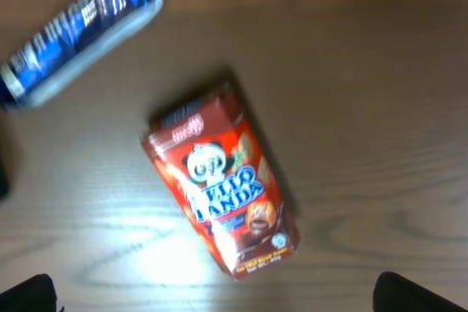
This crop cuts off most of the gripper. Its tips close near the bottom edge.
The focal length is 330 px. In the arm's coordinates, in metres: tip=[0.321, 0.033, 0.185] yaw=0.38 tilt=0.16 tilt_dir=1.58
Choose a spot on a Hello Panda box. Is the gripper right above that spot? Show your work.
Hello Panda box: pixel (202, 147)
Where the gripper would land: (198, 168)
Gap right in the picture: about 0.003 m
Gap up in the picture: about 0.015 m
Picture right, in the arm's axes = (cos(yaw), sin(yaw)) = (cos(0.38), sin(0.38)) = (0.929, 0.371)
Picture up, in the arm's axes = (-sin(yaw), cos(yaw)) = (-0.371, 0.929)
Move = gap right * picture right + gap up * picture up = 0.003 * (0.929, 0.371) + 0.015 * (-0.371, 0.929) = (-0.003, 0.015) m
Target = tip + move = (0.321, 0.033) + (-0.003, 0.015) = (0.318, 0.048) m
Distance to move = sqrt((-0.003)^2 + 0.015^2) = 0.015 m
Lined up (within 0.02 m)? 0.015 < 0.02, so yes
